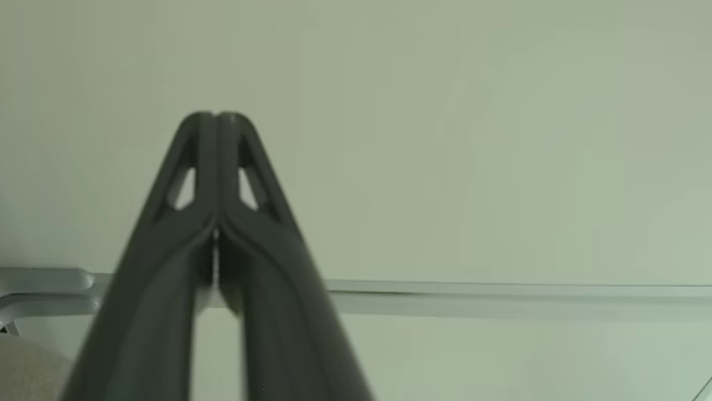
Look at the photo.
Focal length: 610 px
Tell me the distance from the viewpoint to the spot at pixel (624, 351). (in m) 1.074 metres.
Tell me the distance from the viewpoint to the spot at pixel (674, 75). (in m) 0.692 metres.
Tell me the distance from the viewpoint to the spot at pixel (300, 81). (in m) 0.657 metres.
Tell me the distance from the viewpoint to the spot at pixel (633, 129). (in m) 0.744 metres.
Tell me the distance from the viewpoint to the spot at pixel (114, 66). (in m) 0.616 metres.
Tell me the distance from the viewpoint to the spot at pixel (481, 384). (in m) 1.121 metres.
